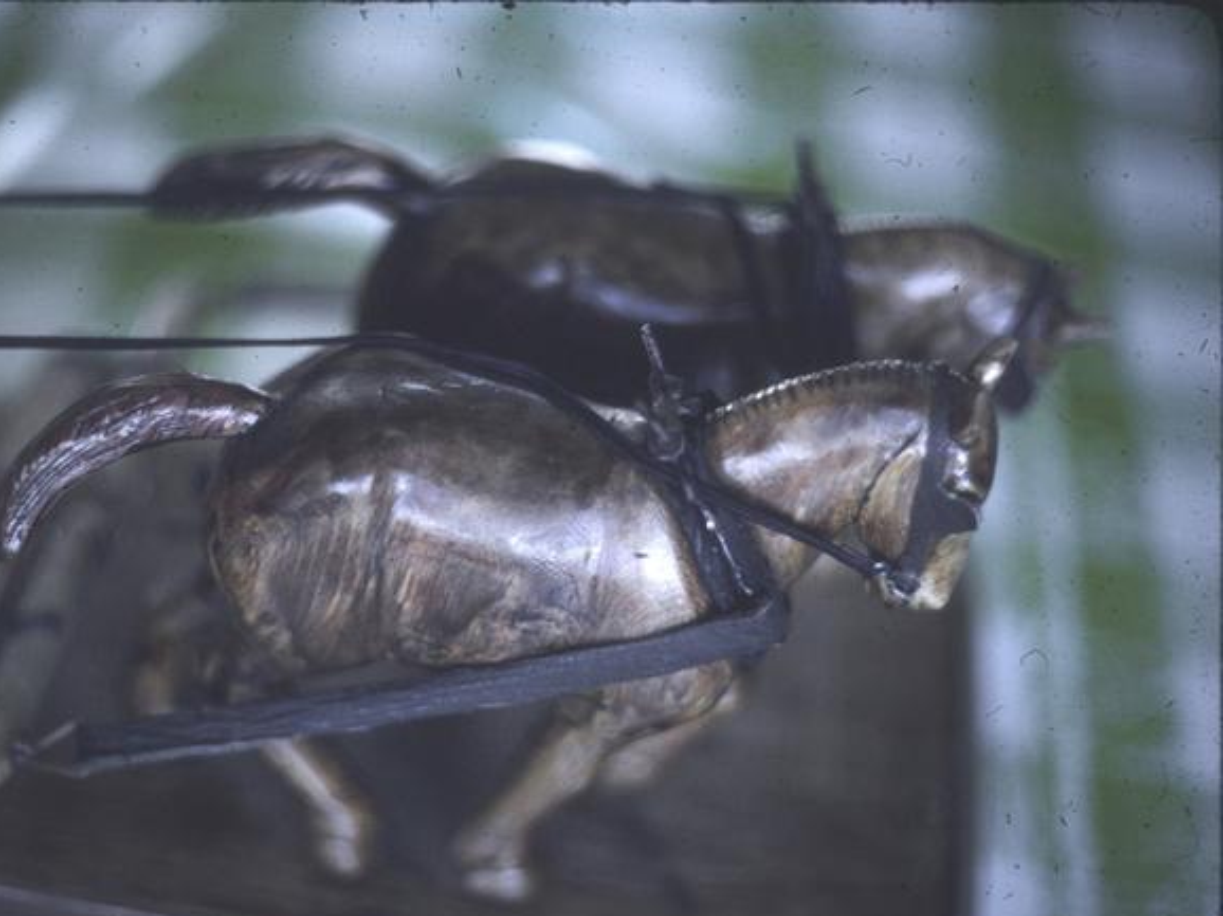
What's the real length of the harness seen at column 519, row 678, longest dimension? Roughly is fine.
151 millimeters
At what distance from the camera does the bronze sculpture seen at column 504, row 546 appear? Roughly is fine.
431 millimeters
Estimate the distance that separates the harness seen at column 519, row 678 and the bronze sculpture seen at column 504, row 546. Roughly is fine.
25 millimeters
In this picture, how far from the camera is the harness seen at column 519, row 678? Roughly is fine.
431 millimeters
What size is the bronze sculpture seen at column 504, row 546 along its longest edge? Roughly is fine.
188 millimeters
